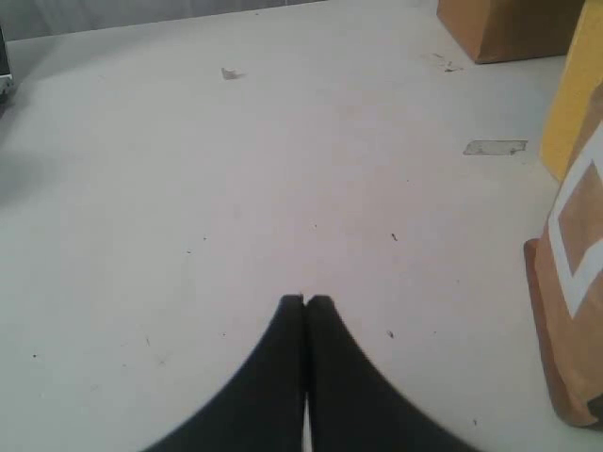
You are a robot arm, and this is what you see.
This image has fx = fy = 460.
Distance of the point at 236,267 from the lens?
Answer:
about 31.2 cm
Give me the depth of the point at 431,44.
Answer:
about 55.3 cm
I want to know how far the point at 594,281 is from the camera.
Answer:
about 20.6 cm
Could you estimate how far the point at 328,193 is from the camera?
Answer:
about 36.4 cm
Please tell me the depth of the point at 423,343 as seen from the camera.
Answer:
about 26.3 cm
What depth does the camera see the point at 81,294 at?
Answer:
about 30.2 cm
